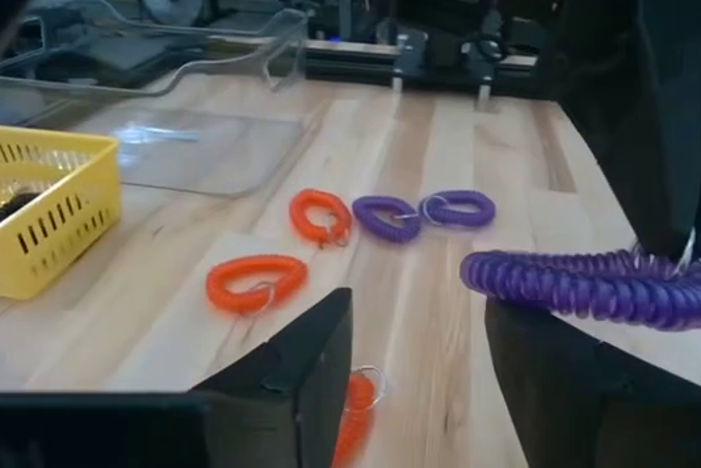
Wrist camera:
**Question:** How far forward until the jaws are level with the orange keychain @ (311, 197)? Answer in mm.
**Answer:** 229 mm.

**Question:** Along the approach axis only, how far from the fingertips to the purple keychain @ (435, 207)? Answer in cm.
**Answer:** 22.4 cm.

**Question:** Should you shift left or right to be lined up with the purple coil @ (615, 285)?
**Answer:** Right.

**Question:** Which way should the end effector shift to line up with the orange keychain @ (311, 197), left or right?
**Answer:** Left.

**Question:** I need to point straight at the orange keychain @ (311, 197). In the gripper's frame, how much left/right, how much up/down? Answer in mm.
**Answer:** Left 68 mm / down 31 mm.

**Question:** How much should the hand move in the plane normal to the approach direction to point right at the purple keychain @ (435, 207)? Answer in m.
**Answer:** Right 0.029 m / down 0.037 m.

